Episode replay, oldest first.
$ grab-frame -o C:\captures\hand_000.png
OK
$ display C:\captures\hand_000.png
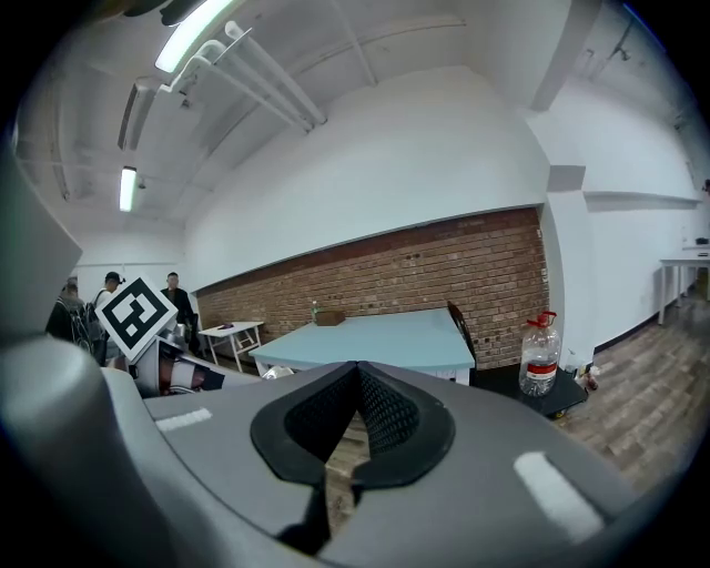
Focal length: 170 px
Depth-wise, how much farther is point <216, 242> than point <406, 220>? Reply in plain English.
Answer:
Point <216, 242> is 1.03 m farther back.
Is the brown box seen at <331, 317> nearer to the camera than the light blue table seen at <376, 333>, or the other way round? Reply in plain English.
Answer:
The light blue table is the nearer one.
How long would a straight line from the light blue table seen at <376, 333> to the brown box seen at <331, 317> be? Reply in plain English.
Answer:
Just about 0.44 m.
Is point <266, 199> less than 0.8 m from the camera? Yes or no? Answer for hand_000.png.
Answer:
No.
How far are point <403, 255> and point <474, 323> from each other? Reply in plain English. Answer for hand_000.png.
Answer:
Best guess: 0.77 m.
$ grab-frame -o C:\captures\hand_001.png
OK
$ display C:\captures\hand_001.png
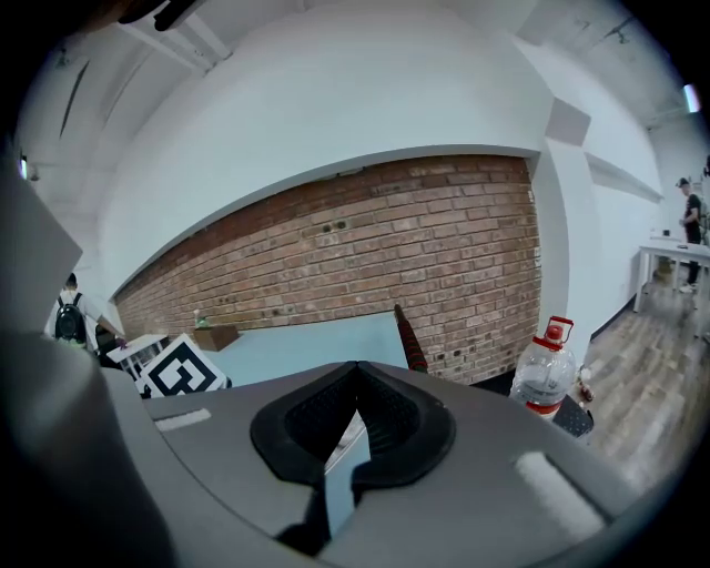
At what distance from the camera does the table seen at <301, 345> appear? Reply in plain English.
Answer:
Roughly 0.61 m from the viewpoint.
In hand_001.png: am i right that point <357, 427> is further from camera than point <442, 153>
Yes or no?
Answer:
No.
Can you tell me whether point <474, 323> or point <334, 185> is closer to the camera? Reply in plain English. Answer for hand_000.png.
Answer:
Pretty sure it's point <474, 323>.
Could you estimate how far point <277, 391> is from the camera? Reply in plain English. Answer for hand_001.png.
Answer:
Around 0.07 m.
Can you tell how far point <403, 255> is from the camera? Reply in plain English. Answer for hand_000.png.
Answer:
That's 1.29 m.
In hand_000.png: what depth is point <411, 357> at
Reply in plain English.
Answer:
It's roughly 0.61 m from the lens.
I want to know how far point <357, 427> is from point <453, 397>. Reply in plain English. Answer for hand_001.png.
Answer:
Close to 0.30 m.
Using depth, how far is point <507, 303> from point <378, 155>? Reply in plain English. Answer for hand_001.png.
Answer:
Roughly 0.93 m.
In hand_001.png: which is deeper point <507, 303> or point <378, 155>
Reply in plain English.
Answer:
Looks like point <507, 303>.
